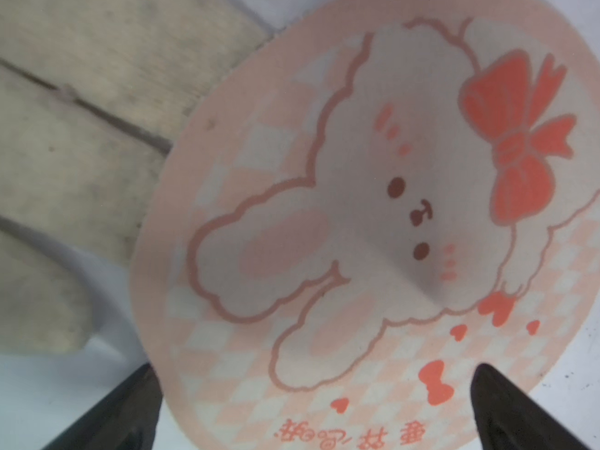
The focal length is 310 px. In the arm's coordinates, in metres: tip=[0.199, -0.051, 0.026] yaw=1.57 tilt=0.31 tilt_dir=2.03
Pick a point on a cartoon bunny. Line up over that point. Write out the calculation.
Cartoon bunny: at (417, 216)
Spot straight below the gripper: (315, 360)
Offset right in the picture ≈ 0.033 m
Offset up in the picture ≈ 0.045 m
Picture right, in the arm's axes = (cos(yaw), sin(yaw)) = (cos(1.57), sin(1.57)) = (0.001, 1.000)
Picture up, in the arm's axes = (-sin(yaw), cos(yaw)) = (-1.000, 0.001)
Move = offset right · picture right + offset up · picture up = 0.033 · (0.001, 1.000) + 0.045 · (-1.000, 0.001) = (-0.045, 0.033) m
Goal = tip + move = (0.199, -0.051) + (-0.045, 0.033) = (0.154, -0.018) m
Length of the move = √((-0.045)² + 0.033²) = 0.056 m
Lined up before moving (within 0.02 m)? 0.056 ≥ 0.02, so no
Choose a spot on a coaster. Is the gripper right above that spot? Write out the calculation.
Coaster: at (380, 230)
Spot straight below the gripper: (315, 360)
Offset right in the picture ≈ 0.021 m
Offset up in the picture ≈ 0.042 m
Picture right, in the arm's axes = (cos(yaw), sin(yaw)) = (cos(1.57), sin(1.57)) = (0.001, 1.000)
Picture up, in the arm's axes = (-sin(yaw), cos(yaw)) = (-1.000, 0.001)
Move = offset right · picture right + offset up · picture up = 0.021 · (0.001, 1.000) + 0.042 · (-1.000, 0.001) = (-0.042, 0.021) m
Goal = tip + move = (0.199, -0.051) + (-0.042, 0.021) = (0.157, -0.030) m
Length of the move = √((-0.042)² + 0.021²) = 0.047 m
Lined up (within 0.02 m)? 0.047 ≥ 0.02, so no
